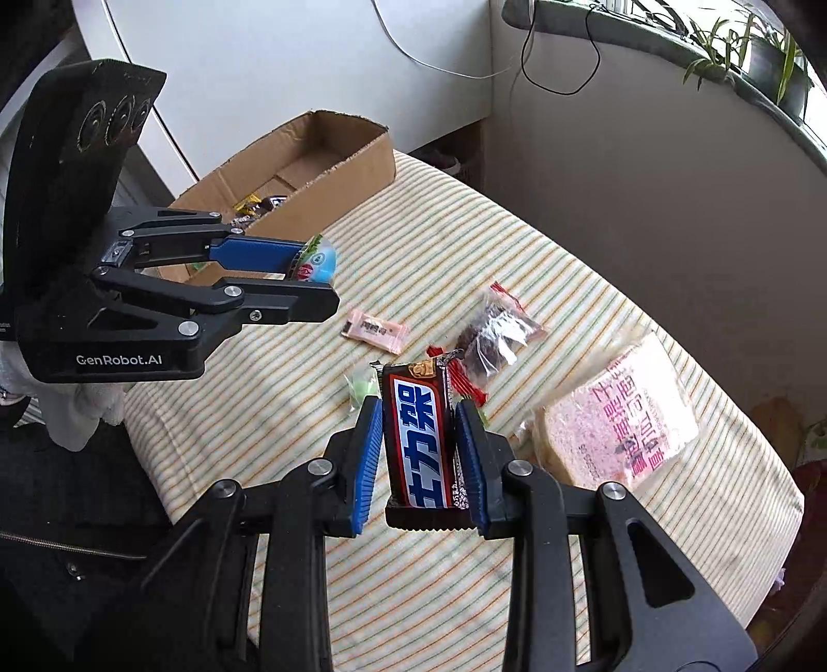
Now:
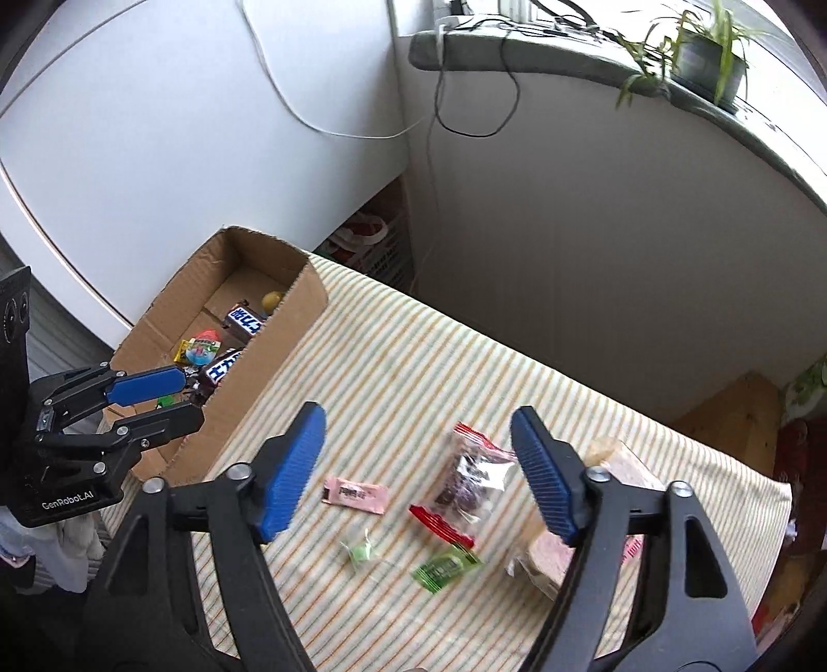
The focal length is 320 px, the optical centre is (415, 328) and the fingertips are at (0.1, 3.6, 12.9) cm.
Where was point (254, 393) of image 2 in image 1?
[308, 230]
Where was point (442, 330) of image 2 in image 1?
[495, 213]
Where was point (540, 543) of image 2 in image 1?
[558, 413]
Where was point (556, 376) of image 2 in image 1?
[595, 275]
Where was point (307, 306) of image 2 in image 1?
[376, 168]
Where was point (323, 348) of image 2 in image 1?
[383, 208]
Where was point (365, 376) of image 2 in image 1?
[416, 233]
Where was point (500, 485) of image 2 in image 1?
[525, 340]
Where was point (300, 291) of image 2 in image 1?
[372, 150]
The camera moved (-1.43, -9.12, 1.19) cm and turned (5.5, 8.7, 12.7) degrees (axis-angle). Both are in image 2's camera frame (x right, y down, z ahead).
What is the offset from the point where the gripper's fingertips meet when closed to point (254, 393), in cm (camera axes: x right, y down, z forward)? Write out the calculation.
Match in image 1: (308, 230)
Lens distortion: too large to triangulate
Estimated depth ≈ 24.6 cm
Right of the camera ≈ -13.9 cm
Down from the camera ≈ 5.6 cm
Offset = (right, down, depth) - fingertips = (-13.9, 5.6, 24.6) - (0.1, 3.6, 12.9) = (-14.0, 2.0, 11.7) cm
Between the fingers? no
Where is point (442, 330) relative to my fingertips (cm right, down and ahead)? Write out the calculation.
Match in image 1: (495, 213)
Lens distortion: too large to triangulate
Estimated depth ≈ 28.3 cm
Right of the camera = (x - centre x) · depth / focal length = (442 - 415) · 28.3 / 320 = 2.4 cm
Down from the camera = (y - centre y) · depth / focal length = (330 - 328) · 28.3 / 320 = 0.2 cm
Offset = (right, down, depth) - fingertips = (2.4, 0.2, 28.3) - (0.1, 3.6, 12.9) = (2.3, -3.4, 15.4) cm
Between the fingers? no
